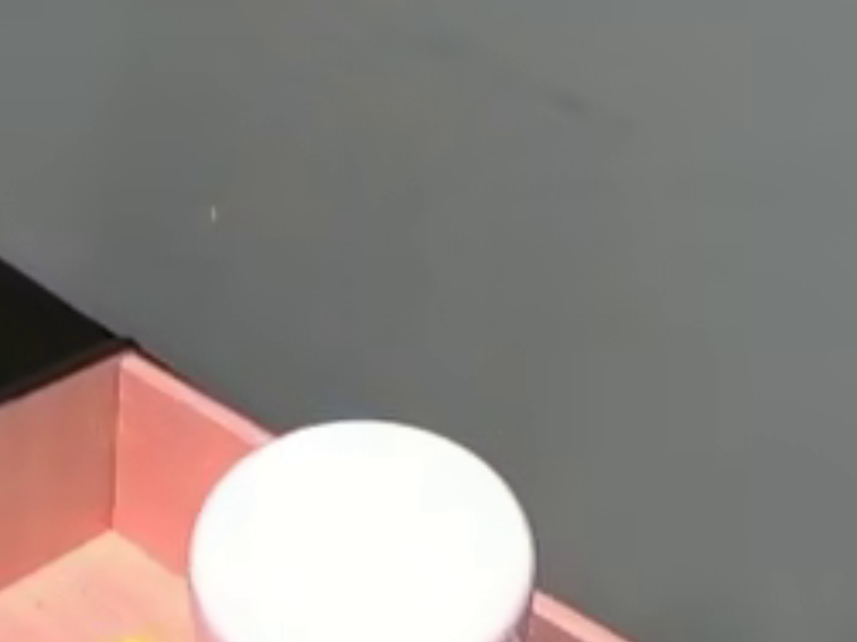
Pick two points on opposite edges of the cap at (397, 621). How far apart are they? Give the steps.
Physical span: about 3.1 cm
Opposite edges: (196, 621), (527, 621)
Span in the image = 527 - 196 = 331 px
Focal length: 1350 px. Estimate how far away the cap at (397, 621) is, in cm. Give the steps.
Depth = focal length * physical span / span in the image = 1350 * 3.1 / 331 = 12.6 cm
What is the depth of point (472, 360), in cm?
47.7
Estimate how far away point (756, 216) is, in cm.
38.4
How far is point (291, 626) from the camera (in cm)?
12.4
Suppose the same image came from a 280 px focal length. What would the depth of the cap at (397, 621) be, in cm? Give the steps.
Depth = focal length * physical span / span in the image = 280 * 3.1 / 331 = 2.6 cm
